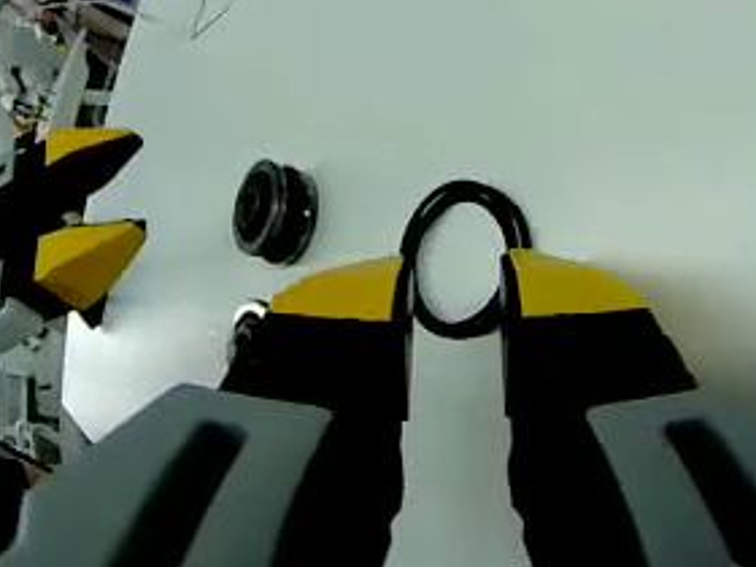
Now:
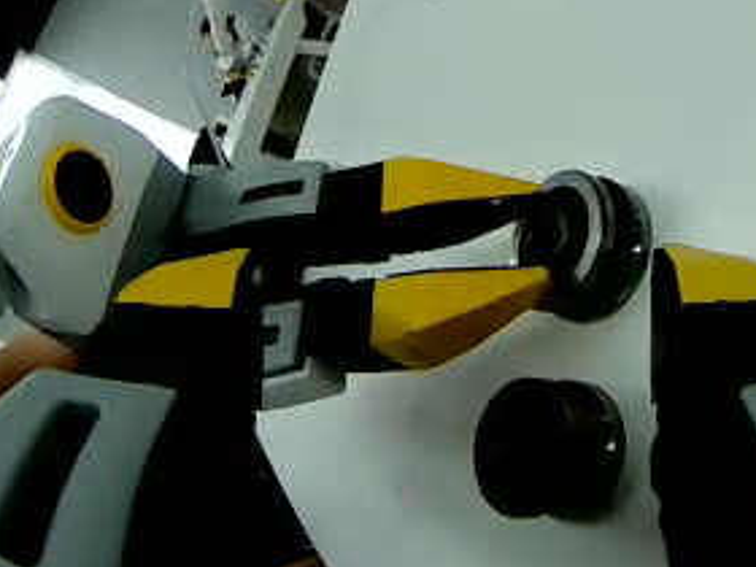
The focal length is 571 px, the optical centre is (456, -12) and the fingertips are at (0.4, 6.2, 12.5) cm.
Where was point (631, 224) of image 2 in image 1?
[300, 195]
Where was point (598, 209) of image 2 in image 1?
[276, 185]
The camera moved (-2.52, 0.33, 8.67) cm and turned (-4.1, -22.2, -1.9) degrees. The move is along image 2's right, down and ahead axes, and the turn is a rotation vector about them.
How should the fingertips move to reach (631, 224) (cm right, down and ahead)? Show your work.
Same point in image 1: (300, 195)
Lens distortion: too large to triangulate
Estimated depth ≈ 13.6 cm
Right of the camera ≈ 4.6 cm
Down from the camera ≈ 6.2 cm
From the fingertips = (right, down, depth) - fingertips = (4.6, 6.2, 13.6) - (0.4, 6.2, 12.5) = (4.2, 0.0, 1.1) cm
Between the fingers? maybe
